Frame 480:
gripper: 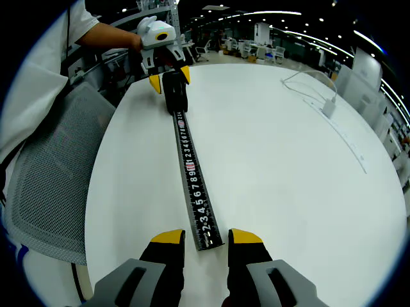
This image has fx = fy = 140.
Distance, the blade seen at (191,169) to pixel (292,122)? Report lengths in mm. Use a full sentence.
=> Pixel (292,122) lies at a distance from the blade seen at (191,169) of about 239 millimeters.
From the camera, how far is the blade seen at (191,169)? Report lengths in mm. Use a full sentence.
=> From the viewpoint of this photo, the blade seen at (191,169) is 169 millimeters away.
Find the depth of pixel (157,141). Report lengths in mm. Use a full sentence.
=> Along the camera's viewing axis, pixel (157,141) is 213 millimeters out.
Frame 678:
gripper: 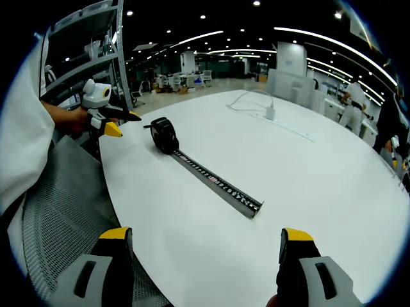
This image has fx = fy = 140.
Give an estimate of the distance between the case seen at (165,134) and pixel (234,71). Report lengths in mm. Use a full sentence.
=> The segment joining the case seen at (165,134) and pixel (234,71) has a length of 5925 millimeters.
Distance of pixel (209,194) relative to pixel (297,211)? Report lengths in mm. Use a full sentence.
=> A straight line from pixel (297,211) to pixel (209,194) would be 168 millimeters long.
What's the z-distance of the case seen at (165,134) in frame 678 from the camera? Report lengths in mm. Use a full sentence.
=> From where the picture was taken, the case seen at (165,134) in frame 678 is about 310 millimeters away.
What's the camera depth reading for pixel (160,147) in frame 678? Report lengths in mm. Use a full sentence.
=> By my estimate, pixel (160,147) in frame 678 is 334 millimeters from the camera.
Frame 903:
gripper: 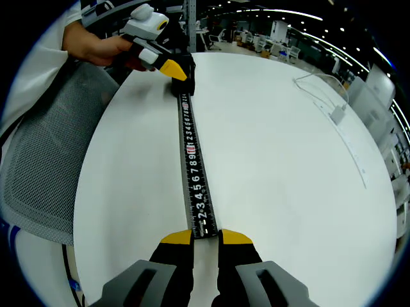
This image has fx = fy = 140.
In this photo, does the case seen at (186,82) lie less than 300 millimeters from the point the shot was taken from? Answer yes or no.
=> yes
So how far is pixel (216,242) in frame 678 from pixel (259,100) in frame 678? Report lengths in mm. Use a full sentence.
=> Pixel (259,100) in frame 678 lies at a distance from pixel (216,242) in frame 678 of about 822 millimeters.
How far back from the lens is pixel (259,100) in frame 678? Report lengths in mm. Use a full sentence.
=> The camera is separated from pixel (259,100) in frame 678 by 738 millimeters.
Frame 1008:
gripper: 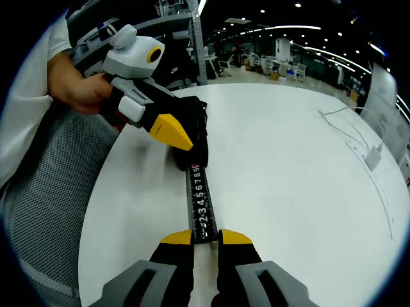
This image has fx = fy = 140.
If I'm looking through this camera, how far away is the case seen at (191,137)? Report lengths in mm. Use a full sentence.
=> The camera is separated from the case seen at (191,137) by 165 millimeters.
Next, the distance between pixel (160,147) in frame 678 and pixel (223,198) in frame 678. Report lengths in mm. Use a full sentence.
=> Taking depth into account, pixel (160,147) in frame 678 and pixel (223,198) in frame 678 are 209 millimeters apart.
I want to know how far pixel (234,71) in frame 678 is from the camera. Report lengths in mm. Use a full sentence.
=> The estimated depth of pixel (234,71) in frame 678 from the camera is 4710 millimeters.
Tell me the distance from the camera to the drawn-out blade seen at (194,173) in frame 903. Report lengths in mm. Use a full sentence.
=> The depth at the drawn-out blade seen at (194,173) in frame 903 is 149 millimeters.
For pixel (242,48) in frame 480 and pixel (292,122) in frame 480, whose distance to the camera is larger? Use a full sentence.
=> Between pixel (242,48) in frame 480 and pixel (292,122) in frame 480, the one lying at greater depth is pixel (242,48) in frame 480.
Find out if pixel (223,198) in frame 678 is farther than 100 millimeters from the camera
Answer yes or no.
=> yes
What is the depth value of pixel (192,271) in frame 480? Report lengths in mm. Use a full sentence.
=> The photo places pixel (192,271) in frame 480 at a depth of 107 millimeters.
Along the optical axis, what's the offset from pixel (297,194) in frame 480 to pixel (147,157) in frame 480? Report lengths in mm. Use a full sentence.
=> From the camera, pixel (147,157) in frame 480 is more distant than pixel (297,194) in frame 480 by 44 millimeters.
